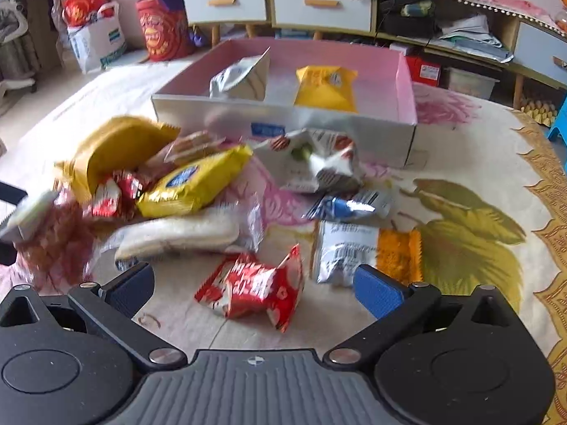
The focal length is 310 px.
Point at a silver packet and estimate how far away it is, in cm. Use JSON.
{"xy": [240, 80], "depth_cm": 27.3}
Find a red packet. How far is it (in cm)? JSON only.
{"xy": [255, 287], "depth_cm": 15.0}
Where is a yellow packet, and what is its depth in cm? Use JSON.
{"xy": [323, 86], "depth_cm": 28.7}
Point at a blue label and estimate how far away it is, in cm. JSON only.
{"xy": [181, 178], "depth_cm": 22.2}
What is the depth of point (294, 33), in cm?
111.8
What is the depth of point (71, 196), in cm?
22.7
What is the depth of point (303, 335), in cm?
16.0
